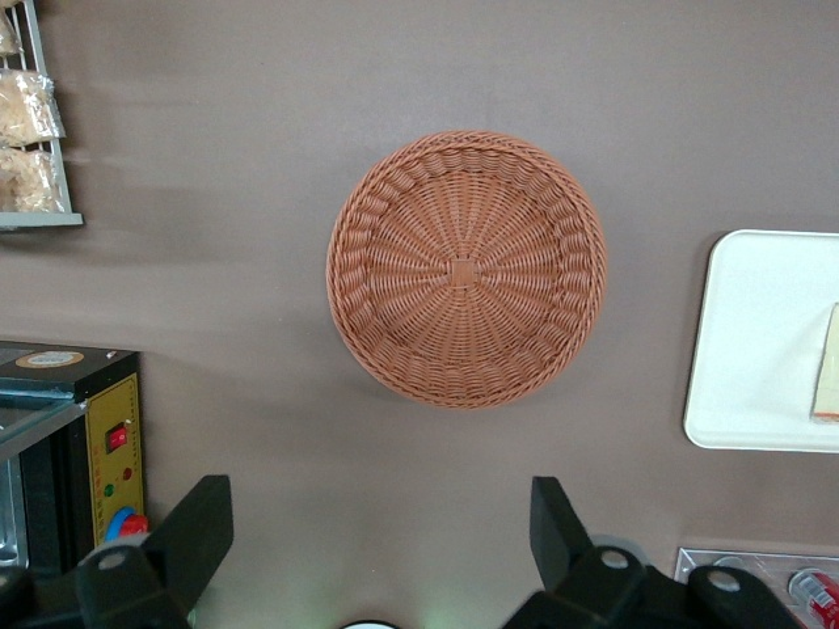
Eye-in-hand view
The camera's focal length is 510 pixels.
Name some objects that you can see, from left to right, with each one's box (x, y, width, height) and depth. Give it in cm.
- clear plastic food package: [0, 148, 66, 64]; 53.9 cm
- black and yellow machine: [0, 342, 148, 236]; 50.4 cm
- round brown wicker basket: [326, 131, 280, 278]; 57.2 cm
- clear plastic container: [674, 548, 165, 81]; 65.6 cm
- white rectangular tray: [684, 231, 155, 221]; 58.9 cm

